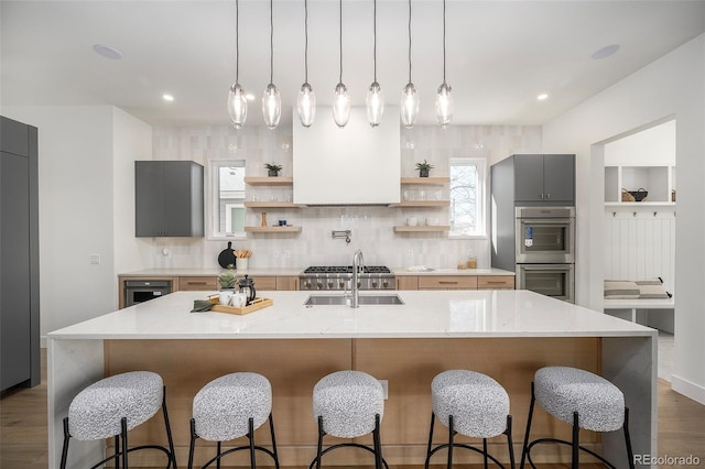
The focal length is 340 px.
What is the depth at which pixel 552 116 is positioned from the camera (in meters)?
4.36

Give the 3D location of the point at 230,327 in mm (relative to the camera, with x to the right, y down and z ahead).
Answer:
(-589, 450, 1657)

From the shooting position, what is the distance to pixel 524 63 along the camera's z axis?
118 inches

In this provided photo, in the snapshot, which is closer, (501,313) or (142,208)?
(501,313)

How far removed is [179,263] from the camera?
183 inches

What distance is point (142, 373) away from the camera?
173 cm

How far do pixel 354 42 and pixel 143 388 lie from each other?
2.65 meters

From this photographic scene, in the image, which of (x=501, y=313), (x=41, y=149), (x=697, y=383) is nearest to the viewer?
(x=501, y=313)

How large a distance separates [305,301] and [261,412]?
838mm

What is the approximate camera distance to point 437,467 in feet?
6.48

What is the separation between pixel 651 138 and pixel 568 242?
1.91 meters

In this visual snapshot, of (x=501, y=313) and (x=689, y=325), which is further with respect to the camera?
(x=689, y=325)

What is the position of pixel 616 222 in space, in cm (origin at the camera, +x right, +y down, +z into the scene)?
(344, -15, 446)

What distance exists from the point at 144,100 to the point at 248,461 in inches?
146

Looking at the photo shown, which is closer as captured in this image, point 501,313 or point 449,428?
point 449,428

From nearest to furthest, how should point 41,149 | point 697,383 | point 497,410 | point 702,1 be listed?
point 497,410 < point 702,1 < point 697,383 < point 41,149

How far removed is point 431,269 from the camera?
4383mm

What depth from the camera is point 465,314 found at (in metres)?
1.91

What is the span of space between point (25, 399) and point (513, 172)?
514cm

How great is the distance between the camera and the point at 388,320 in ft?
5.81

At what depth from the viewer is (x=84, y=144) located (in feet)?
12.9

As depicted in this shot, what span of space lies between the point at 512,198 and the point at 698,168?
1.58 m

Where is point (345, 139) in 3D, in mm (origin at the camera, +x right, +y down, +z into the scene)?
(-83, -1109, 3986)
